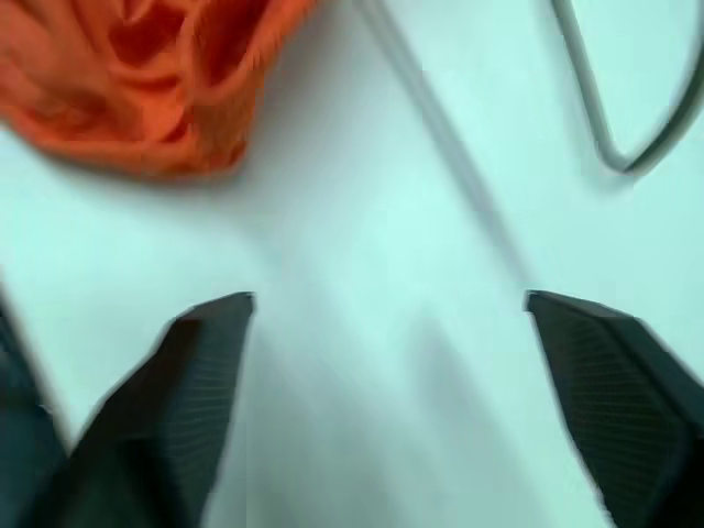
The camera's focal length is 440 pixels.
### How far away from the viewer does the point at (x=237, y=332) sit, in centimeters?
9.0cm

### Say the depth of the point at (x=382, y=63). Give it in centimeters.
16.4cm

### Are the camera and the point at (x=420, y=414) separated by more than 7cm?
yep

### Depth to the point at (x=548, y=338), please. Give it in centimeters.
9.5cm

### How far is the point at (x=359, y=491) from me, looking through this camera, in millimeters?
130mm

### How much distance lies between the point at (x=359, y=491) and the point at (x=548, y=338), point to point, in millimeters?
75mm

